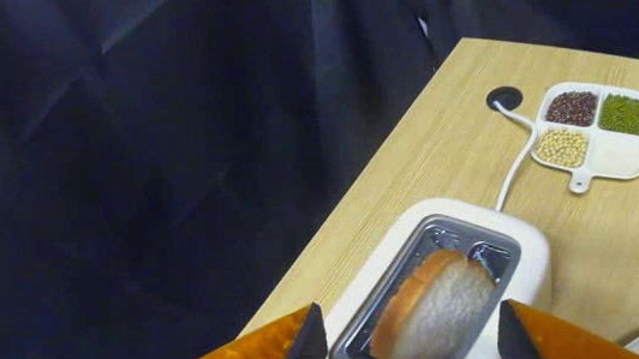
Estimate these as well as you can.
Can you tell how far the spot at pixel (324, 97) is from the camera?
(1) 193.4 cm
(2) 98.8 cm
2
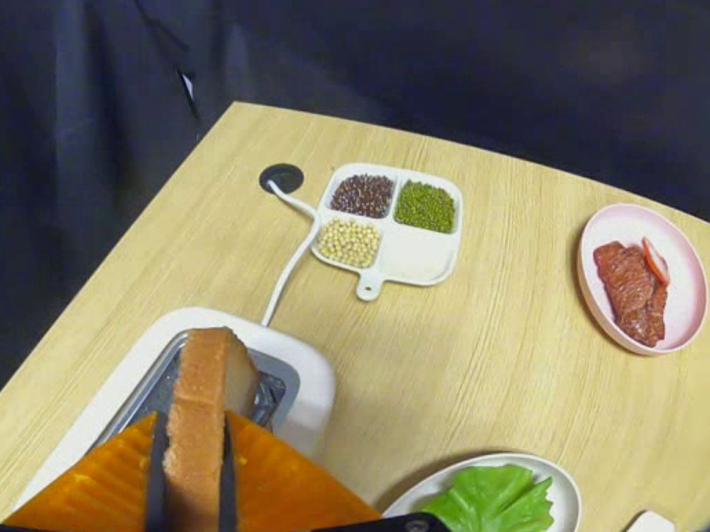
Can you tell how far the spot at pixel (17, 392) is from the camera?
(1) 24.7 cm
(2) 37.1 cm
2
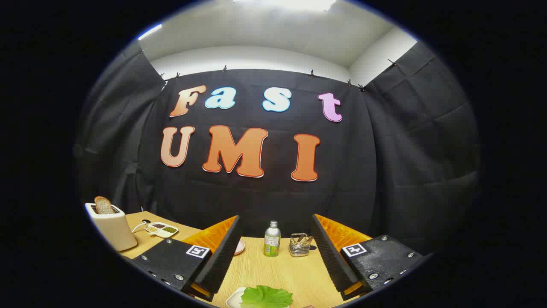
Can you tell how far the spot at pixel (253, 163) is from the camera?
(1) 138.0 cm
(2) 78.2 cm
2
